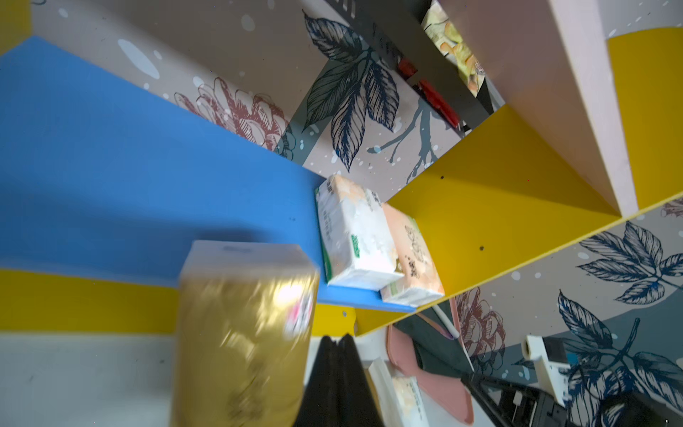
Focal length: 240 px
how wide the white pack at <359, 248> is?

Approx. 9.2 cm

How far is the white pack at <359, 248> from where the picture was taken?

Approx. 27.3 cm

